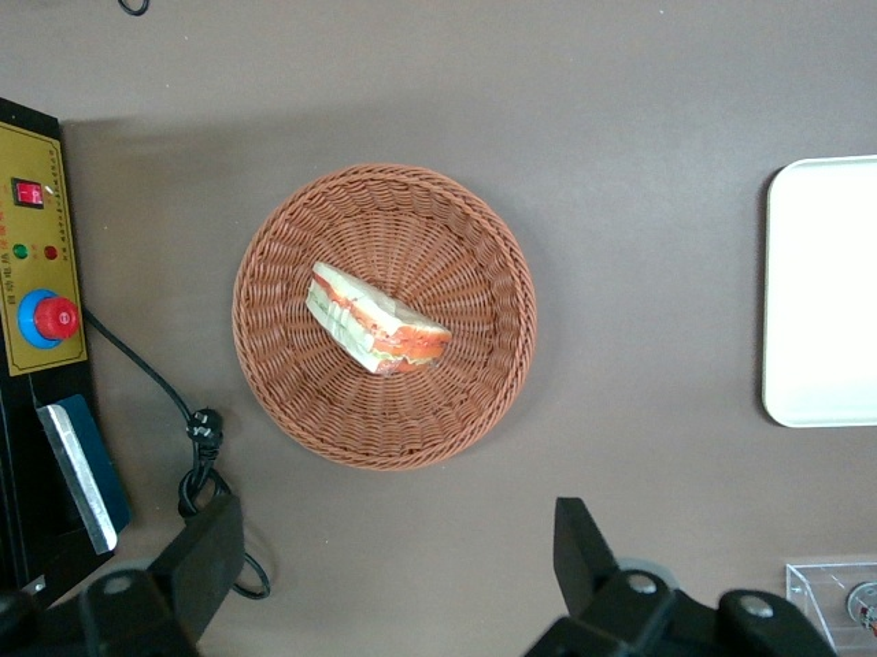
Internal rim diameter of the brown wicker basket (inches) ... 10.8
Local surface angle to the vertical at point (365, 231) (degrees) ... 88
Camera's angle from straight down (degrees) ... 8
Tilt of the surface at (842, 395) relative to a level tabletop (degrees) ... 0
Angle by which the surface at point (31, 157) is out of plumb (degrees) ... 3
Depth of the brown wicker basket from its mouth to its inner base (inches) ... 1.7
